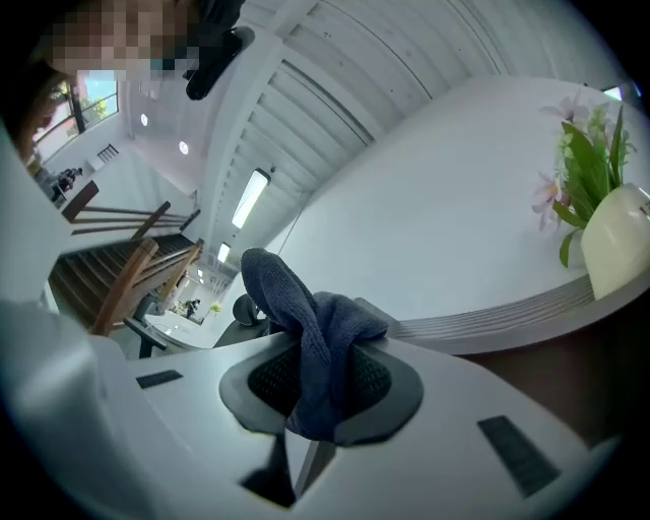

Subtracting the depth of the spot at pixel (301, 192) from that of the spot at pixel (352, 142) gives -0.7 metres.
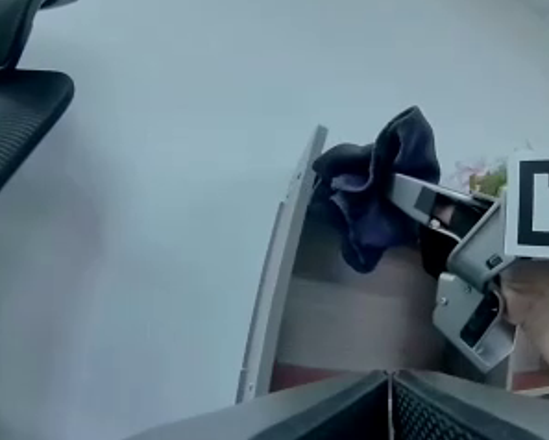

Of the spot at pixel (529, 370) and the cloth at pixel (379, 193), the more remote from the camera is the spot at pixel (529, 370).
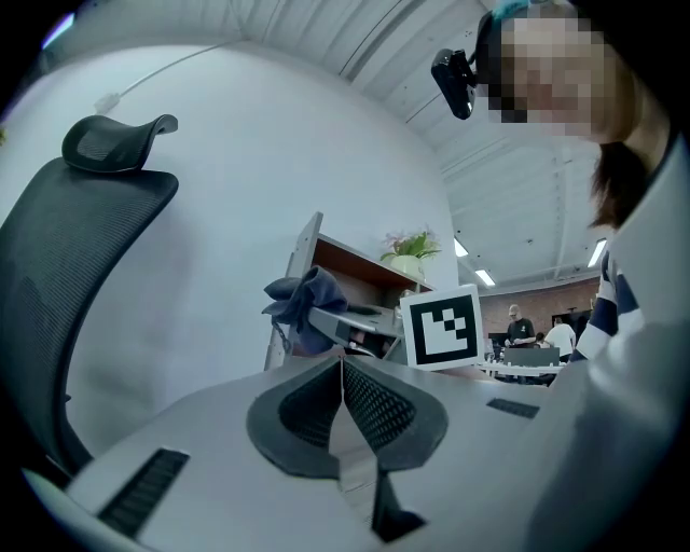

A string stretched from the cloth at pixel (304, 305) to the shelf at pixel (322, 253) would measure 0.2 metres.
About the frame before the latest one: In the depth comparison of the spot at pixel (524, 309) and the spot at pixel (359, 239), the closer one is the spot at pixel (524, 309).
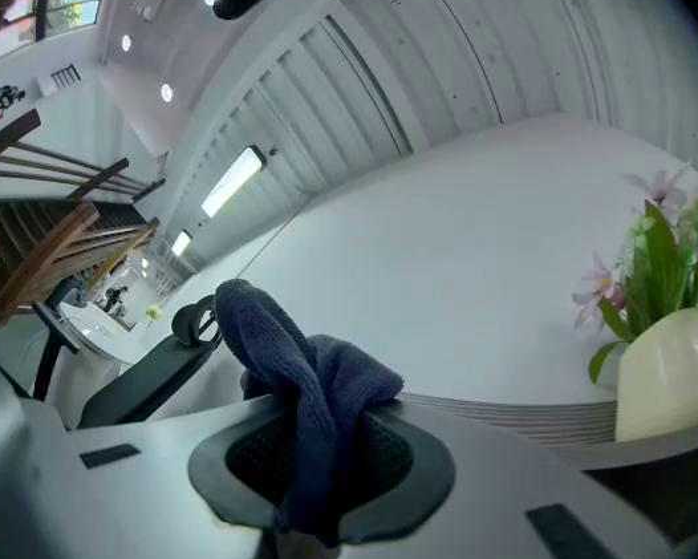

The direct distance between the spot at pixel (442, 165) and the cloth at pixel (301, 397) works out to 1.1 metres.
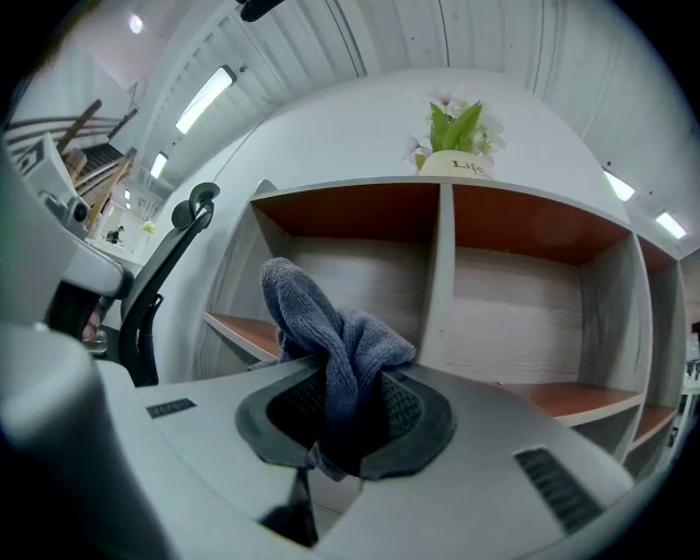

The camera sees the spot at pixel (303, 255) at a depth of 0.4 metres.
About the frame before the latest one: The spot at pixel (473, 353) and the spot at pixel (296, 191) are 2.3 metres apart.
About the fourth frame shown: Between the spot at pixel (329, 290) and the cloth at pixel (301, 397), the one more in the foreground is the cloth at pixel (301, 397).
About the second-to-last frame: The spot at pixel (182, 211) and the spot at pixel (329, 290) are 4.1 metres apart.
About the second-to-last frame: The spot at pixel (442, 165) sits 0.9 metres from the camera.
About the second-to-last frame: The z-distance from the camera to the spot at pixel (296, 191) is 2.1 metres.
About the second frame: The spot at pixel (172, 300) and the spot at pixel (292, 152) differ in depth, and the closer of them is the spot at pixel (172, 300).
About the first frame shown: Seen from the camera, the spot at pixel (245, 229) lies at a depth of 3.2 metres.
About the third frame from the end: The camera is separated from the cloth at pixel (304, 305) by 0.2 metres.
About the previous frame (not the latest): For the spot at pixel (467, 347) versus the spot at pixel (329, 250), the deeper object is the spot at pixel (329, 250).
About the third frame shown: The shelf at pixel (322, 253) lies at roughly 0.4 metres from the camera.
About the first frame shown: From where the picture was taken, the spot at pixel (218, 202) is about 2.7 metres away.
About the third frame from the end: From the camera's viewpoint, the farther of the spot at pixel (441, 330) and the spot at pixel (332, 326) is the spot at pixel (332, 326).
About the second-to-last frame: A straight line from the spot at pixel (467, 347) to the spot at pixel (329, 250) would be 0.6 metres long.
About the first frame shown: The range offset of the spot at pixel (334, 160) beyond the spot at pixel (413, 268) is 1.4 metres.
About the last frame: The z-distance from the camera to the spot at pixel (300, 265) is 0.3 metres.
